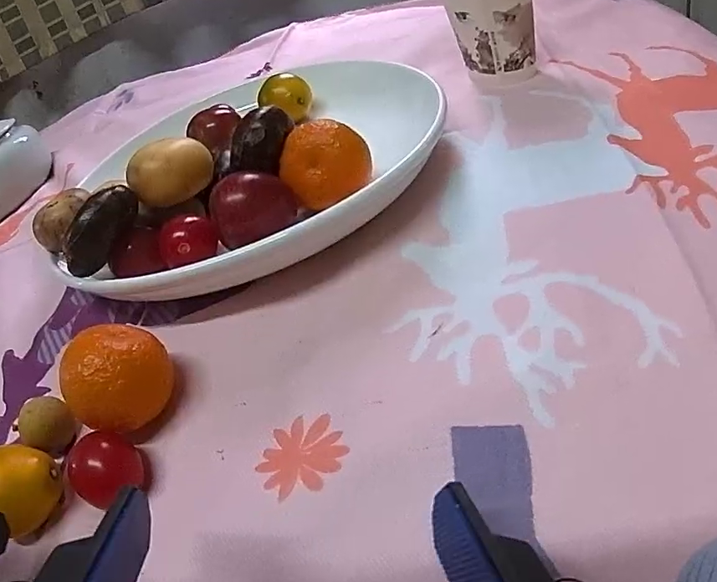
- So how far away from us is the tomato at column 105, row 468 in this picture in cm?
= 15.7
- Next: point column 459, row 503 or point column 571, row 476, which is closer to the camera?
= point column 459, row 503
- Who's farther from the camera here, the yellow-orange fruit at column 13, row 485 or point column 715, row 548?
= yellow-orange fruit at column 13, row 485
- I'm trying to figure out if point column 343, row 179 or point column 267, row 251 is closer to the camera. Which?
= point column 267, row 251
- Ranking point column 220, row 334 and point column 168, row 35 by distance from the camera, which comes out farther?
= point column 168, row 35
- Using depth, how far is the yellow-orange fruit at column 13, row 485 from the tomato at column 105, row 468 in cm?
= 4.1
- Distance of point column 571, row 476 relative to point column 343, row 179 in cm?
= 16.1
